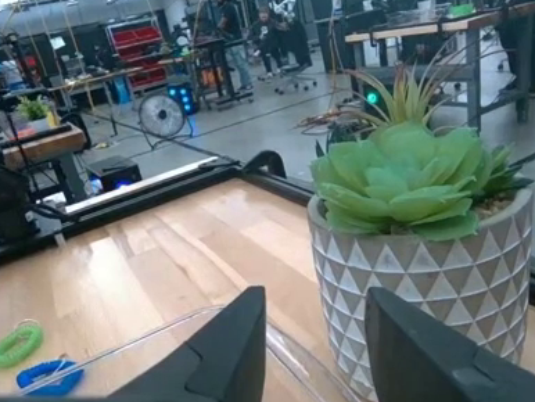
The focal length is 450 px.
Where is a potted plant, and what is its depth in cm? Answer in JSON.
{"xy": [419, 208], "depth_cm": 21.1}
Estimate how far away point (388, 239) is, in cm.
22.7
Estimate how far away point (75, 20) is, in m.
3.829
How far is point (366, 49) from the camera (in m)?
3.090
